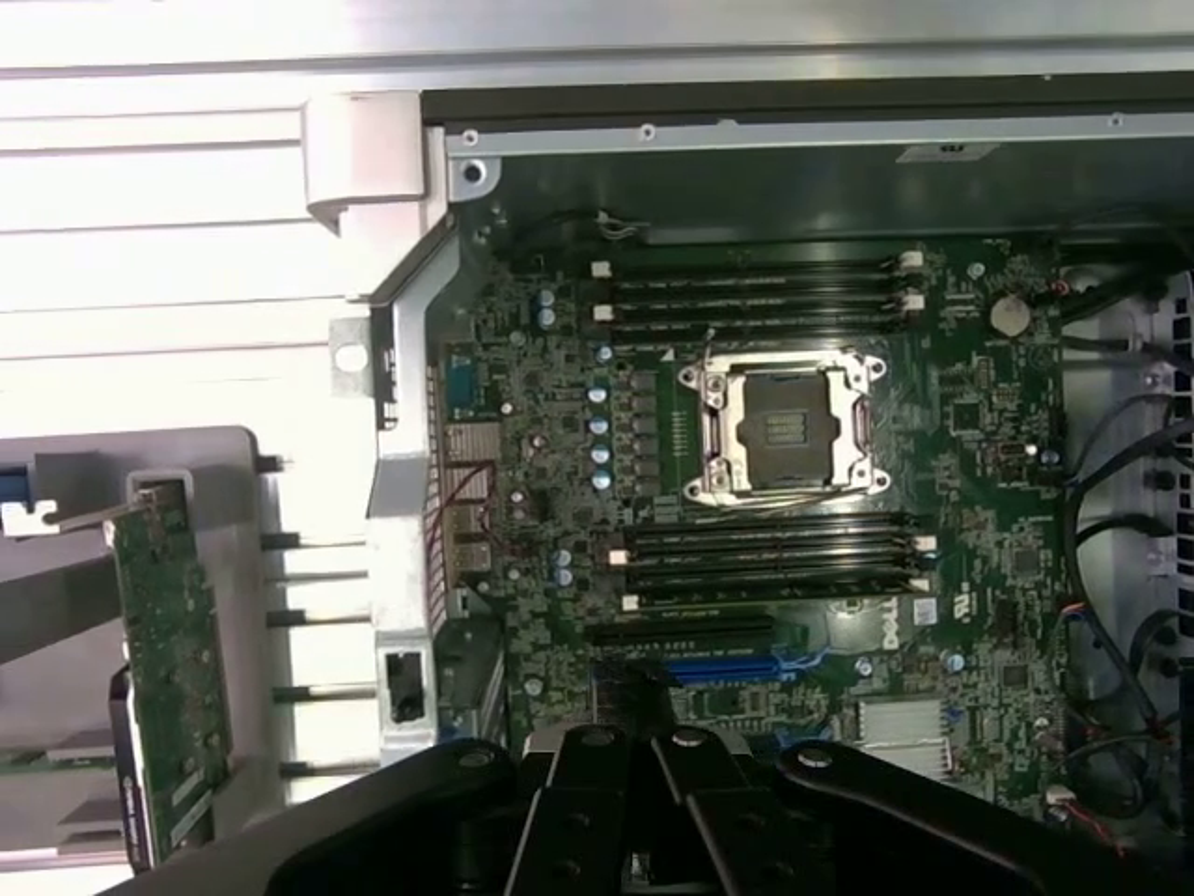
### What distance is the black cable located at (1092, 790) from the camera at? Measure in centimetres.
36.8 cm

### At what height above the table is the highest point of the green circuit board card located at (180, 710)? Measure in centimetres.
8.3 cm

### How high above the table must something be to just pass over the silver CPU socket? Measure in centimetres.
2.1 cm

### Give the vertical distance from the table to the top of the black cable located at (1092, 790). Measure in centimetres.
3.0 cm

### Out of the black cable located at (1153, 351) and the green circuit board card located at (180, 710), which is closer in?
the green circuit board card

